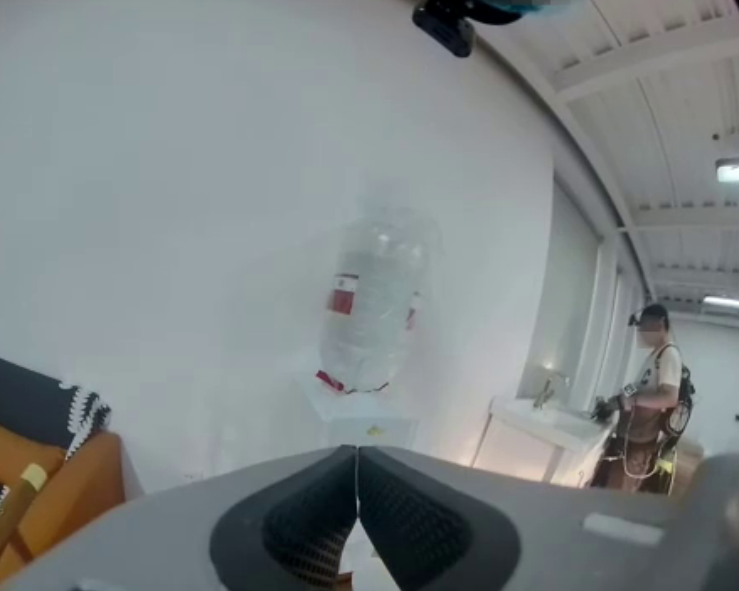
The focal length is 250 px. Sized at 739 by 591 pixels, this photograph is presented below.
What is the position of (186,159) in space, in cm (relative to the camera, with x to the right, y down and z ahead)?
(-54.0, -42.6, 61.8)

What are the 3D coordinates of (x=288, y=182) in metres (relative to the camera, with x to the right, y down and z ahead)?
(-0.253, -0.365, 0.762)

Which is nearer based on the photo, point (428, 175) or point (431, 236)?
point (431, 236)

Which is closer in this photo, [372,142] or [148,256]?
[148,256]

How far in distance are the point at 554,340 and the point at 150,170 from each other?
8.905 feet

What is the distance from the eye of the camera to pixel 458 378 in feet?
3.644

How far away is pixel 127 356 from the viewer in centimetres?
54.8

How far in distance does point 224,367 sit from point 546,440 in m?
1.363

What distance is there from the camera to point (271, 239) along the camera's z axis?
744 millimetres

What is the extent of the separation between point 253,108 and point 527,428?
172.6 cm

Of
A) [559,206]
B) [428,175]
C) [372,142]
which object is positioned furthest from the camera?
[559,206]

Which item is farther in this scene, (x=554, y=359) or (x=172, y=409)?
(x=554, y=359)

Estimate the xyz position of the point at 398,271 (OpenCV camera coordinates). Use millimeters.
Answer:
(73, -61, 649)

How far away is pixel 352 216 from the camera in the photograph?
0.860m

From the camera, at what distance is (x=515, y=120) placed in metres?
1.324

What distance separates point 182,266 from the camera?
0.628 m

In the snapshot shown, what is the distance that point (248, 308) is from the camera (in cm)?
71.4

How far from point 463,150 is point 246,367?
50.61 inches

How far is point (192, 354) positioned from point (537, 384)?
2.297 meters

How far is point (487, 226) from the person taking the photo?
1.172 m

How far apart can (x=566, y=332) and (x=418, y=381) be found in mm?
1957

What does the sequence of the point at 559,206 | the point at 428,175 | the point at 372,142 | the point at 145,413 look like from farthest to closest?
the point at 559,206 > the point at 428,175 > the point at 372,142 > the point at 145,413

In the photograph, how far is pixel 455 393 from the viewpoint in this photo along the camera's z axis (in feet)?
3.626
